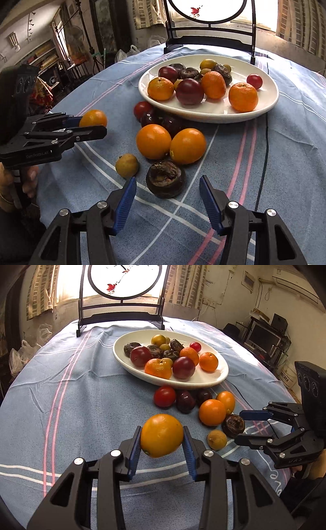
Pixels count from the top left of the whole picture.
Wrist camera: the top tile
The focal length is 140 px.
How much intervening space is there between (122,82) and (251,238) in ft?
1.30

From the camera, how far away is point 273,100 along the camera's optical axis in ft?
0.47

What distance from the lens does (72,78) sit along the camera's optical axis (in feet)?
9.67

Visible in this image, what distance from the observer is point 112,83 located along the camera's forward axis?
34.8 centimetres

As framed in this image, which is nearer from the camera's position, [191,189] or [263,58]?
[191,189]

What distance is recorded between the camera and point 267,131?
153 millimetres

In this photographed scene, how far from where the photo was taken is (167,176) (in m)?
0.12

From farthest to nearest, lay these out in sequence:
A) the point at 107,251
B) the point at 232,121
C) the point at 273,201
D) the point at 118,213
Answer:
the point at 232,121 > the point at 273,201 > the point at 118,213 > the point at 107,251

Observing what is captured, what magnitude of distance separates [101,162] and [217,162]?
14.3 cm

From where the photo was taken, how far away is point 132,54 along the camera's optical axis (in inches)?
48.27

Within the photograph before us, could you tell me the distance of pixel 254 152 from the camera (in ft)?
0.45

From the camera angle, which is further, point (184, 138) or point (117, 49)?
point (117, 49)

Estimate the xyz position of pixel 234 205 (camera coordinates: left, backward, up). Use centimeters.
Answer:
(-4.4, -6.7, -4.4)

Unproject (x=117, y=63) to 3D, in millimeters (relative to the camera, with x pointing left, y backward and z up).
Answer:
(173, -461, 266)

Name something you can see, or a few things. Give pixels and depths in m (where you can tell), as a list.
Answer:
- small red tomato (254, 81): 0.197 m
- small tan longan (127, 165): 0.136 m
- dark brown water chestnut (166, 178)

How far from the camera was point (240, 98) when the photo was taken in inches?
6.28

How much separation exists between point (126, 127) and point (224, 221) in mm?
182

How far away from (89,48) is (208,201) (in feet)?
8.25
